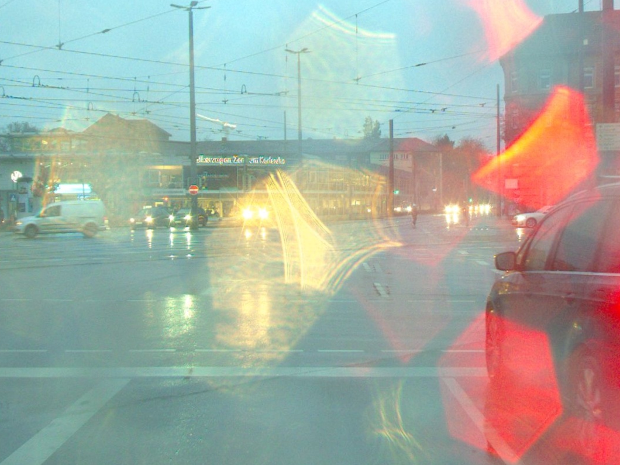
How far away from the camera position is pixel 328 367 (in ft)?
30.8

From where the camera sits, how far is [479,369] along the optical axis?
947cm

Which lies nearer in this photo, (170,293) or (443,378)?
(443,378)

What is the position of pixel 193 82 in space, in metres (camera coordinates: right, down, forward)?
(-7.40, -9.12, 59.93)

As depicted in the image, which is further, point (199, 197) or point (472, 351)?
point (199, 197)

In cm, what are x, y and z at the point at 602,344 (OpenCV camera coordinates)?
(158, 58, 518)

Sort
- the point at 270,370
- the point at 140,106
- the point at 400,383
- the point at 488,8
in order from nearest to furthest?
the point at 400,383
the point at 270,370
the point at 488,8
the point at 140,106

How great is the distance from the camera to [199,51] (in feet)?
195

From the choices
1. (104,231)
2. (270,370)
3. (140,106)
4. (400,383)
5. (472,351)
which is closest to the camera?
(400,383)

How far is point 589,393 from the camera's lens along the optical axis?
5136mm

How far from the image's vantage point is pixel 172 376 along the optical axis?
886cm

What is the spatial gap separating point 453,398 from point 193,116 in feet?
175

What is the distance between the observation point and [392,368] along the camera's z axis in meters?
9.41

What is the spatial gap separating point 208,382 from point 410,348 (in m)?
3.20

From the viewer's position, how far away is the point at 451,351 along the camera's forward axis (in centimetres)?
1061

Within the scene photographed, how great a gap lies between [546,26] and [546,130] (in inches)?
55.4

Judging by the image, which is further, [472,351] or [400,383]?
[472,351]

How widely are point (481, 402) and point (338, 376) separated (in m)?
1.58

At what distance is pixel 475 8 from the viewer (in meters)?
13.5

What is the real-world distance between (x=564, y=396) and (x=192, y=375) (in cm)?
443

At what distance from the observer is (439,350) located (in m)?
10.6

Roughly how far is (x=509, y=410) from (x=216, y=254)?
53602mm

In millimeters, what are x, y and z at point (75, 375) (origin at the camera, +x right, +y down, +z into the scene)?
(-2194, 1277, 8808)
